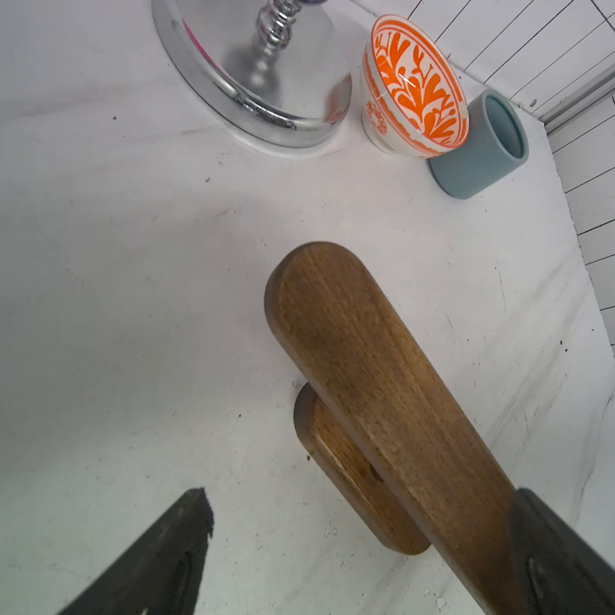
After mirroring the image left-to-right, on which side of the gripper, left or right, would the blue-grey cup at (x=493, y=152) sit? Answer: left
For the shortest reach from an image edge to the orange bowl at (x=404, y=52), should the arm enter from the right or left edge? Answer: right
